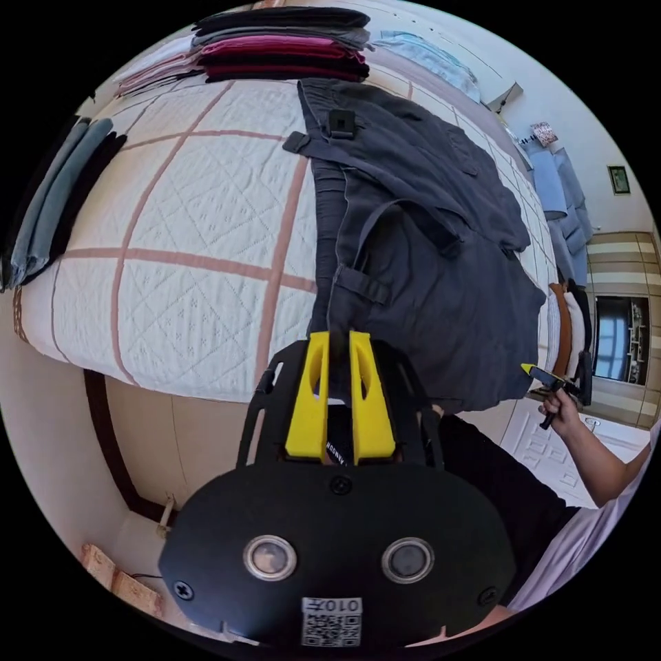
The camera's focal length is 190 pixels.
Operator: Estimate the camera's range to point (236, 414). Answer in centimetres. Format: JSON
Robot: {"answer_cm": 63.0}
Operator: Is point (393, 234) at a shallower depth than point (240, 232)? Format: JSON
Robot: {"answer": false}
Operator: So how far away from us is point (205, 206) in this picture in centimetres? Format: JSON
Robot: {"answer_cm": 13.1}
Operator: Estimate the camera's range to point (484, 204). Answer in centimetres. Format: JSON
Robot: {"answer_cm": 21.3}
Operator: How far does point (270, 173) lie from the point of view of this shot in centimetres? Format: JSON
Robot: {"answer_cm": 14.6}
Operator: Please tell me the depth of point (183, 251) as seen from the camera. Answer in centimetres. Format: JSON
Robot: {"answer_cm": 13.0}
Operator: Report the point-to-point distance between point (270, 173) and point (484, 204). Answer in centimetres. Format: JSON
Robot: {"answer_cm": 32.2}
